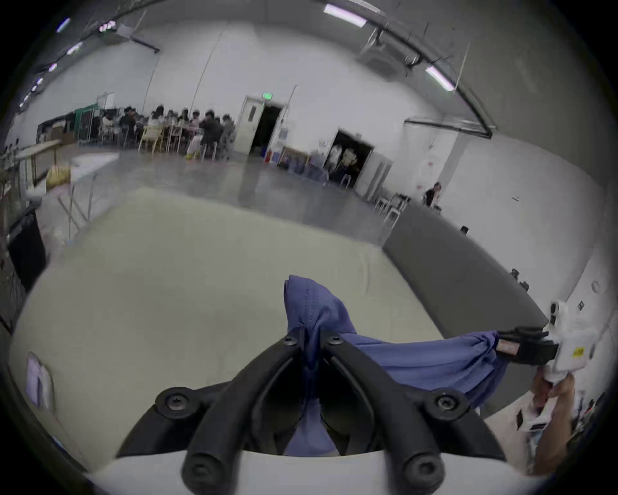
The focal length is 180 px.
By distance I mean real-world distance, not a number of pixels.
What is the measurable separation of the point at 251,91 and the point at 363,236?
19.740ft

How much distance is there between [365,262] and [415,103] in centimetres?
820.2

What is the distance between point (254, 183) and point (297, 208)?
1144 millimetres

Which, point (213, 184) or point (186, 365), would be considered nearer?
point (186, 365)

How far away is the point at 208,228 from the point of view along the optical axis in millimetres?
860

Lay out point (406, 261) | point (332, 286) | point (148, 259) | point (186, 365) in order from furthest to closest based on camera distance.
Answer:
point (406, 261) > point (332, 286) > point (148, 259) > point (186, 365)

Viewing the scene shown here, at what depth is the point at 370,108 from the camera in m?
5.309

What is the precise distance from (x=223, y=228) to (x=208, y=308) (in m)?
0.521

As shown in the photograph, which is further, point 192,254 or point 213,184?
point 213,184

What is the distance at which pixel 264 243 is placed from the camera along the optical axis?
3.091 ft

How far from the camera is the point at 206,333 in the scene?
1.470ft

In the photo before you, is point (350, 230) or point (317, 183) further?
point (317, 183)

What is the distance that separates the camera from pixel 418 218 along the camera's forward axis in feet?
3.847

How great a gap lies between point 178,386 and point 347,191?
276.50 inches

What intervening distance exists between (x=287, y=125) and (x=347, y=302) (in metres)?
6.543

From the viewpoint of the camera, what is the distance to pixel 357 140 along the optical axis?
6.059 metres

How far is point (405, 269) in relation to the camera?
1.217 m

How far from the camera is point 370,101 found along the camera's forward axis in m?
5.132

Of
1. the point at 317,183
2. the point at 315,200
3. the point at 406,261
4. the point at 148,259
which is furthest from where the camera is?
the point at 317,183

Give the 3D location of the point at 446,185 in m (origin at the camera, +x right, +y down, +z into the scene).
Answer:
(5.712, -2.624, 5.973)

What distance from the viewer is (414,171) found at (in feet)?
22.585

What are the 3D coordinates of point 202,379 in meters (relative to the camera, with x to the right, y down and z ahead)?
(-0.273, 0.335, 0.337)

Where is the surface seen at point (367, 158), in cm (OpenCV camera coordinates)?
(234.3, -359.5, 656.1)
